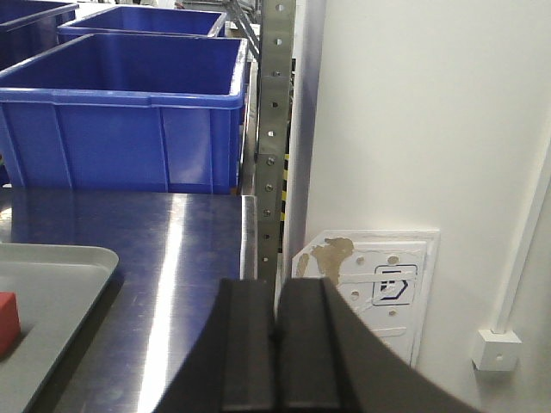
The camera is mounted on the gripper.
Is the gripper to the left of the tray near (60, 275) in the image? no
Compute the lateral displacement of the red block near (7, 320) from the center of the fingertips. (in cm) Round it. 19 cm to the left
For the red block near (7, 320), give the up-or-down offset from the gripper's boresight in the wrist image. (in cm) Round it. 12 cm down
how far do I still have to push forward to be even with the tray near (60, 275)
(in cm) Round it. 24 cm
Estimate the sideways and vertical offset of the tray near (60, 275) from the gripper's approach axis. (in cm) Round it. 19 cm to the left, then 14 cm down
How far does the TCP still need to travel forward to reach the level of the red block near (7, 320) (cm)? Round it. 15 cm
